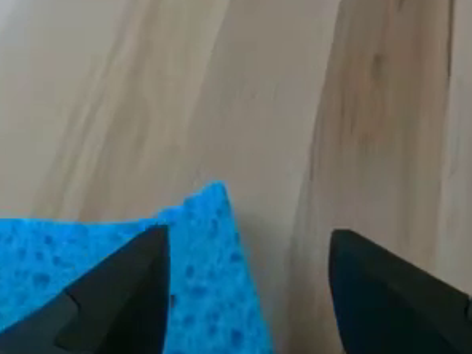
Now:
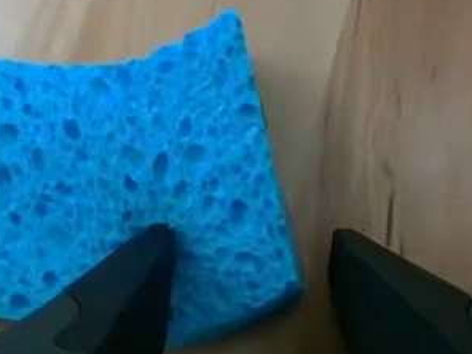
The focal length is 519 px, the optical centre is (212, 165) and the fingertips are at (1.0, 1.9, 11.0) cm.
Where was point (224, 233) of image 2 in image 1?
out of view
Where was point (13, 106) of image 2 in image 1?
[44, 258]
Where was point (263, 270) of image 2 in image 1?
out of view
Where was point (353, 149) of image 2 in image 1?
[313, 280]
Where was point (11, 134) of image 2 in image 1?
[44, 282]
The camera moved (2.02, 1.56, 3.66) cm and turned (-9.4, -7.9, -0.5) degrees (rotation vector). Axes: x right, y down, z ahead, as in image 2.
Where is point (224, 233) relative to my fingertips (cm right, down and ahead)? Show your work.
In image 1: out of view, so can't triangulate
Depth ≈ 10.5 cm
Right of the camera = (x - centre x) × depth / focal length = (224 - 212) × 10.5 / 519 = 0.2 cm
Down from the camera = (y - centre y) × depth / focal length = (233 - 165) × 10.5 / 519 = 1.4 cm
Offset = (right, down, depth) - fingertips = (0.2, 1.4, 10.5) - (1.0, 1.9, 11.0) = (-0.8, -0.5, -0.5) cm
Between the fingers? yes
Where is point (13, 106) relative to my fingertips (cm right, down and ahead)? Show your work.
In image 1: (44, 258)
Lens distortion: small
Without the rotation = (44, 258) rotated by (9.4, 7.9, 0.5) degrees = (122, 169)
Parallax in x = 122 - 13 = 109 px
Pixels from centre = 122 - 212 = -90 px
Depth = (focal length × move right - pixels from centre × move ahead) / parallax = (519 × 2.02 - (-90) × 3.66) / 109 = (1048.38 - (-329.4)) / 109 = 1377.78 / 109 = 12.6 cm
Right of the camera = (x - centre x) × depth / focal length = (13 - 212) × 12.6 / 519 = -4.8 cm
Down from the camera = (y - centre y) × depth / focal length = (106 - 165) × 12.6 / 519 = -1.4 cm
Offset = (right, down, depth) - fingertips = (-4.8, -1.4, 12.6) - (1.0, 1.9, 11.0) = (-5.8, -3.3, 1.6) cm
Between the fingers? no
